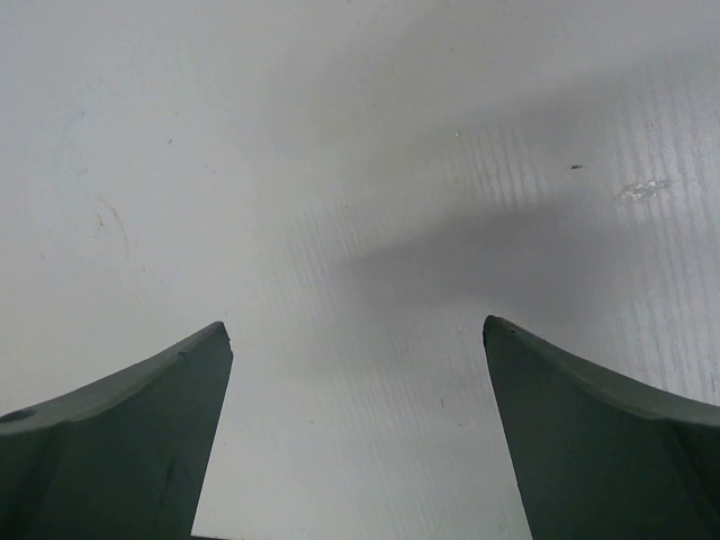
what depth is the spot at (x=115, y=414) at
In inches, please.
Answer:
Roughly 3.1 inches.
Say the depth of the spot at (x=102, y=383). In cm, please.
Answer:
Close to 9.3 centimeters.
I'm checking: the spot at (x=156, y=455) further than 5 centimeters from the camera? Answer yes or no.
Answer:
yes
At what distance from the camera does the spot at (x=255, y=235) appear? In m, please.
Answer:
It's 0.236 meters away.
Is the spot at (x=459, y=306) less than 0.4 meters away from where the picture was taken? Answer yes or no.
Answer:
yes
